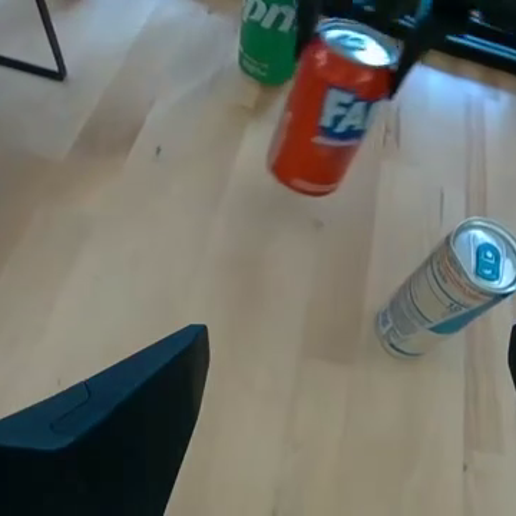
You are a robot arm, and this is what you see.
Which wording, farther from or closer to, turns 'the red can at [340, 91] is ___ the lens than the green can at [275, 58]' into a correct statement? closer to
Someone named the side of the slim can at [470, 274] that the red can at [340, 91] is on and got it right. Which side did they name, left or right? left
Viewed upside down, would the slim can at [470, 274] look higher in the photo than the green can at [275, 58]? yes
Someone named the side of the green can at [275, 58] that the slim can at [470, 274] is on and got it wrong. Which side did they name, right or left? left
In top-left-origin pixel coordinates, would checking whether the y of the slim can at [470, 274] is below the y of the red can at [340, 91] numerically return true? no
